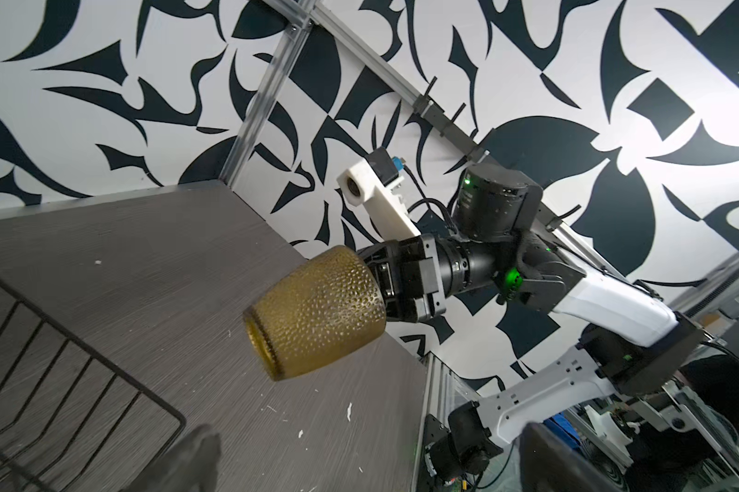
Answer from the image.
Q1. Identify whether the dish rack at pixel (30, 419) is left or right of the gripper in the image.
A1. Left.

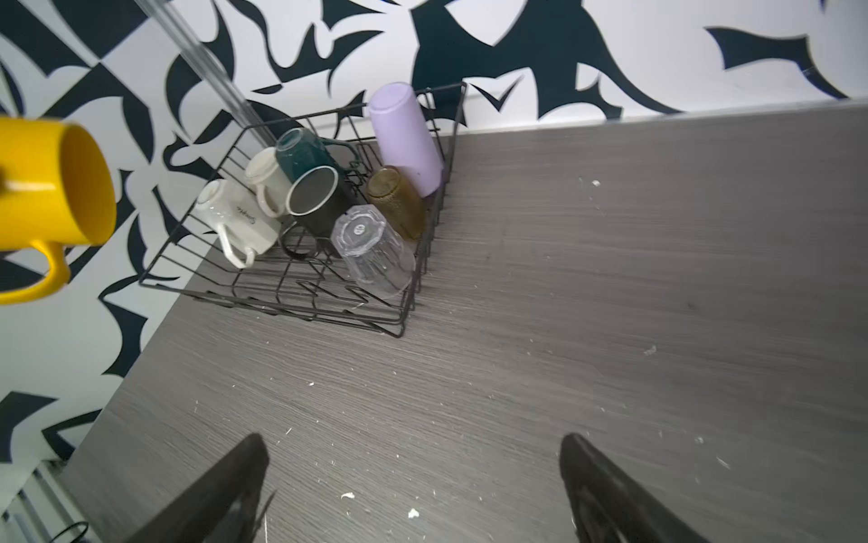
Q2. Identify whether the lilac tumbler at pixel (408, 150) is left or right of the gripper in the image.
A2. Left.

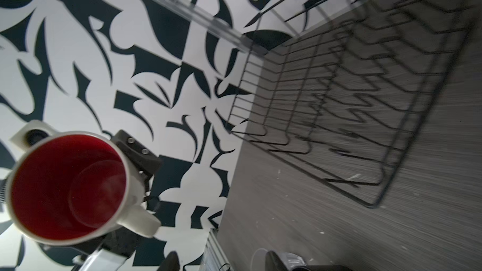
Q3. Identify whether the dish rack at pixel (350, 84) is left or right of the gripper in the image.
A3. Right.

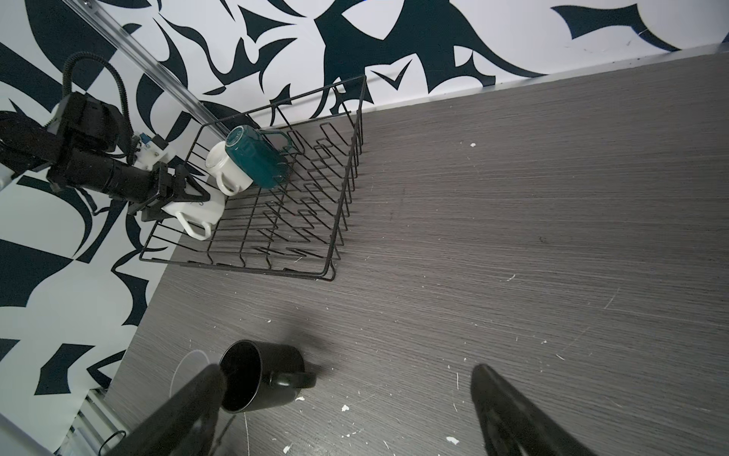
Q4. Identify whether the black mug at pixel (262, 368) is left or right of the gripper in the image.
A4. Left.

